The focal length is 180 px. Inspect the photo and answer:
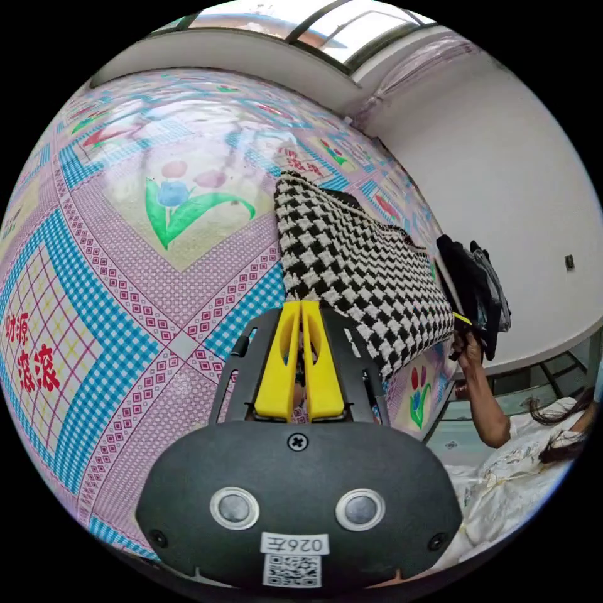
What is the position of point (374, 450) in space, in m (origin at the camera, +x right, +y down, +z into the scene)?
(0.022, 0.044, 0.042)

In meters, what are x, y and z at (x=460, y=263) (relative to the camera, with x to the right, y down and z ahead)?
(0.610, -0.177, 0.520)

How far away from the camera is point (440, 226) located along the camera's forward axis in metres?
1.001

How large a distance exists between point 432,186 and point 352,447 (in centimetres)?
163.7

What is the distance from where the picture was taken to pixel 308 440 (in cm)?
4.7

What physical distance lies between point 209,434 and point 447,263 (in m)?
0.859

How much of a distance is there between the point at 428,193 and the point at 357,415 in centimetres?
160.9

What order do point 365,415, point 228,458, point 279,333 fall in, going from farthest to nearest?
point 279,333 → point 365,415 → point 228,458

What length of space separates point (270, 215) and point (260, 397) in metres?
0.199

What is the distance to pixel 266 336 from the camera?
94 mm

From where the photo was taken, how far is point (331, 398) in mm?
66

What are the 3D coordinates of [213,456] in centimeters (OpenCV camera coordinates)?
(-2.8, 4.6, 3.9)

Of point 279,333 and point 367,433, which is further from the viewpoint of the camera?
point 279,333

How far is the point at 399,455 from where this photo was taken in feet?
0.130

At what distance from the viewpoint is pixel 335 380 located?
0.240 ft

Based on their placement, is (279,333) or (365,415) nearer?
(365,415)

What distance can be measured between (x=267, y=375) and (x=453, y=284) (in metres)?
0.827

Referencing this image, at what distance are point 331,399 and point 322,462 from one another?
0.028 metres

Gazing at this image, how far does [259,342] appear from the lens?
9.0cm

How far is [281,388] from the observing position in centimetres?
7.0

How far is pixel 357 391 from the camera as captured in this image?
0.068 m

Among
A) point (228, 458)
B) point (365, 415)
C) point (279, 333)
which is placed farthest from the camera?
point (279, 333)

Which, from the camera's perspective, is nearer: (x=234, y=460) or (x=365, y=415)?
(x=234, y=460)
